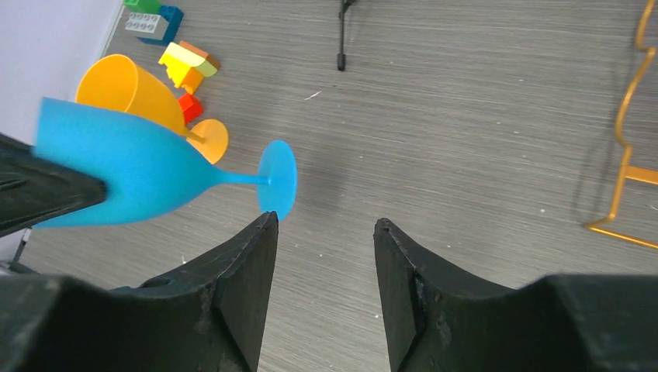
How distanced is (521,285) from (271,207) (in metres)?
0.27

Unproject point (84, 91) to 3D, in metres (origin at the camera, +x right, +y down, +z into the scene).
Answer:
(-0.265, -0.103, 0.357)

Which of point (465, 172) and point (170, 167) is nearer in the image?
point (170, 167)

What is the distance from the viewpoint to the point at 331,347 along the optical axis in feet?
1.26

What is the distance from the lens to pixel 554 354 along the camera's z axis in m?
0.04

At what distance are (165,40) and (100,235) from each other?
329 mm

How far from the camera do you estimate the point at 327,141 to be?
17.29 inches

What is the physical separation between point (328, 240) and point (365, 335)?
11.5 cm

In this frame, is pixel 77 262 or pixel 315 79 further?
pixel 77 262

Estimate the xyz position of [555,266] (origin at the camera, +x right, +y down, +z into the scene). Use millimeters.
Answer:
(228, 80, 338)

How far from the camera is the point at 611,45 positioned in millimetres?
366

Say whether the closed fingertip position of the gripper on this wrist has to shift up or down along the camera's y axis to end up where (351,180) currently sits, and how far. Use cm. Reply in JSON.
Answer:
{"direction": "up", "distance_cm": 2.5}

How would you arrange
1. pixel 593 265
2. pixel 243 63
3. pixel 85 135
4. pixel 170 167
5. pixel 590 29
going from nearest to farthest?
1. pixel 85 135
2. pixel 170 167
3. pixel 593 265
4. pixel 590 29
5. pixel 243 63

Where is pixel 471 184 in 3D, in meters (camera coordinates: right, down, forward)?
(0.158, -0.003, 0.377)

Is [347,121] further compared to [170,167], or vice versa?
[347,121]

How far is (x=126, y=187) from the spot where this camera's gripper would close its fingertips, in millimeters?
134

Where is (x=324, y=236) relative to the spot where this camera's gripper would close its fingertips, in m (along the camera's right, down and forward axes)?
(-0.005, 0.044, 0.264)

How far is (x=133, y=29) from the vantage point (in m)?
0.54

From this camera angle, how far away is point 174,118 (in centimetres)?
38.8

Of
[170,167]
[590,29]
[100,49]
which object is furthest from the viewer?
[100,49]

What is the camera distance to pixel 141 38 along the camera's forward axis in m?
0.56

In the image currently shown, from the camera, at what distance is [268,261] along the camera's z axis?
12.9 centimetres

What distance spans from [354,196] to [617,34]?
0.34 m

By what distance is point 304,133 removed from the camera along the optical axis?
451mm

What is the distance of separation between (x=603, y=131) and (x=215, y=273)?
422mm

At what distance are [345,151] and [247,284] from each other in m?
0.34

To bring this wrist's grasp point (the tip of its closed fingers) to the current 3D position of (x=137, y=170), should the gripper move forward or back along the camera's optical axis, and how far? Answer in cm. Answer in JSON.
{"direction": "forward", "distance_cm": 5.6}
